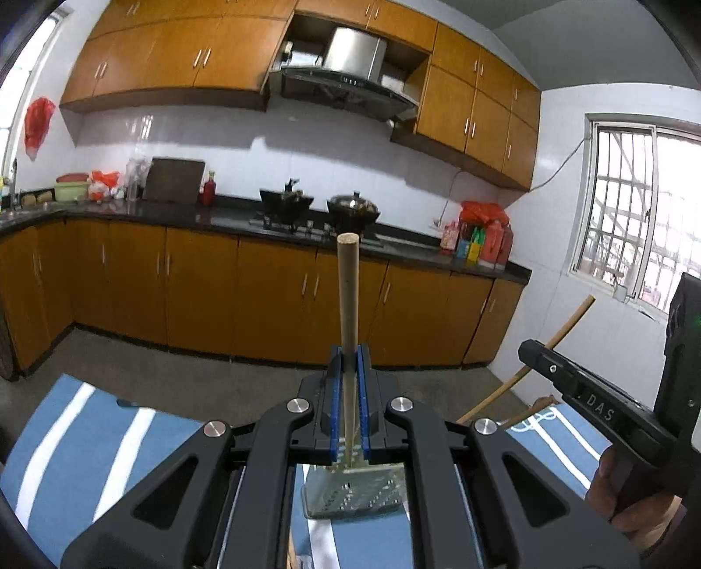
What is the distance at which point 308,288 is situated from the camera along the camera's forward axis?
4.422 feet

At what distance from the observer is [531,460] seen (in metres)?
0.047

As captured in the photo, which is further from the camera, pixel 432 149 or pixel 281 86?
pixel 432 149

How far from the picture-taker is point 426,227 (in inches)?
79.52

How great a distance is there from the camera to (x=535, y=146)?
161.6 centimetres

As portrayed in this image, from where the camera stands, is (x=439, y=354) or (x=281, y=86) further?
(x=439, y=354)

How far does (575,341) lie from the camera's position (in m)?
1.267

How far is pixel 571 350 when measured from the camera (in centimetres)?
127.6

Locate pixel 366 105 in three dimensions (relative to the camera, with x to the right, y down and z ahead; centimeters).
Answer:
(10.3, -111.7, 142.2)

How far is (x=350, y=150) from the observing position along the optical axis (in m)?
1.697

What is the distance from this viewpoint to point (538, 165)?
1.633m

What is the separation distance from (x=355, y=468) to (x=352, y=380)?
0.138 meters

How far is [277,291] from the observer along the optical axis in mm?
1313

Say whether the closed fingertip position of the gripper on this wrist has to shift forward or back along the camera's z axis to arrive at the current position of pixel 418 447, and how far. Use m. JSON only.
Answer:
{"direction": "back", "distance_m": 0.072}

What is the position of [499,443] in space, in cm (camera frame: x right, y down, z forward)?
(4.1, 4.3, 5.6)

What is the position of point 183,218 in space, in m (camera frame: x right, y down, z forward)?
(-0.810, -0.322, 1.117)

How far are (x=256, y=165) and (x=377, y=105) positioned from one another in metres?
0.860

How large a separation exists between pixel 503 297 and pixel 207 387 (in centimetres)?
195.0

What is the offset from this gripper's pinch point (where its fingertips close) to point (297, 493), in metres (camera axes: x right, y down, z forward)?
(-0.067, 0.236, 0.136)

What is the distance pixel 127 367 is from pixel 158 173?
4.012 feet

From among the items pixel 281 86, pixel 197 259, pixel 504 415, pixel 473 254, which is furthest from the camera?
pixel 473 254

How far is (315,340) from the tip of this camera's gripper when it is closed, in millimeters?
1379

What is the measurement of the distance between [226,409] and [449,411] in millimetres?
1218

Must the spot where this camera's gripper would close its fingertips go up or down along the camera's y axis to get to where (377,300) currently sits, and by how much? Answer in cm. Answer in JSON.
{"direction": "down", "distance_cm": 5.4}

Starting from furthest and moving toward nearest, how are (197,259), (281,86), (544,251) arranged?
(544,251)
(281,86)
(197,259)
